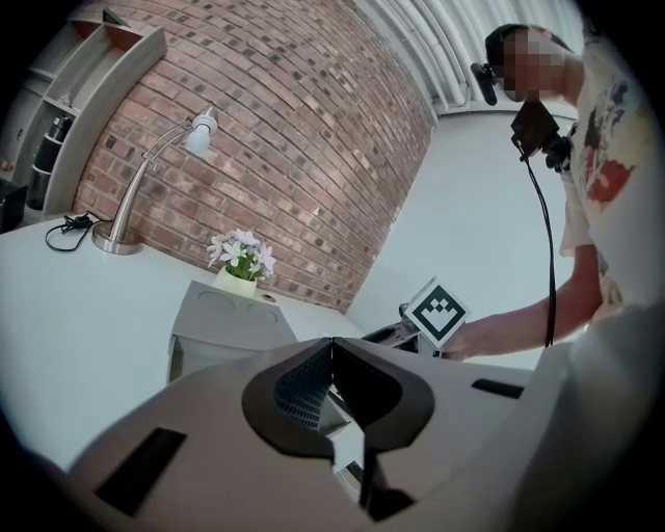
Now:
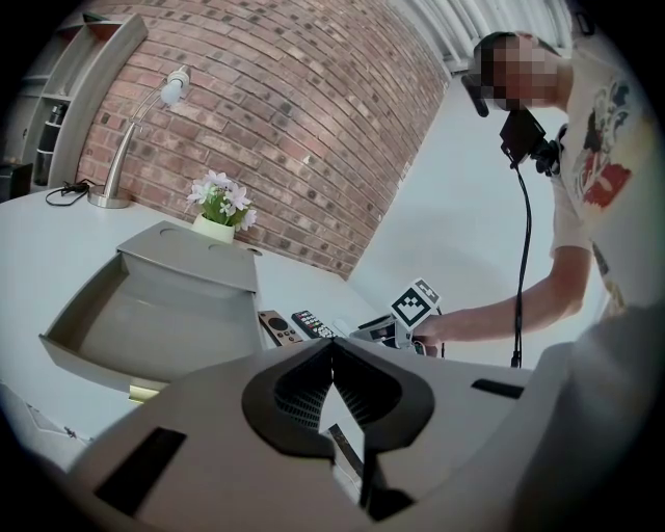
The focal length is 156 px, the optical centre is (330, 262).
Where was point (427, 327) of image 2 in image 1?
moved
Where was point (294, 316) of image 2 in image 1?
hidden
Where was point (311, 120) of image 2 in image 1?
[322, 174]
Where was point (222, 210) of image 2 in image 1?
[251, 269]
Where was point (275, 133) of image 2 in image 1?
[290, 186]
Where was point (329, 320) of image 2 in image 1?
hidden
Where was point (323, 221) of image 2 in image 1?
[327, 265]
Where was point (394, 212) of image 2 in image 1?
[386, 255]
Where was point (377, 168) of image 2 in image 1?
[373, 215]
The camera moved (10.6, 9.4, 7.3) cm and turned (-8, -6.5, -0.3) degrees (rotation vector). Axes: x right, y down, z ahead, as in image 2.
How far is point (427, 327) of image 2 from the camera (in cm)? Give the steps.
In image 1: it moved, so can't triangulate
Depth ≈ 25.1 cm
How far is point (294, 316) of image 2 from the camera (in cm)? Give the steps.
In image 1: hidden, so can't triangulate
Depth ≈ 30.7 cm
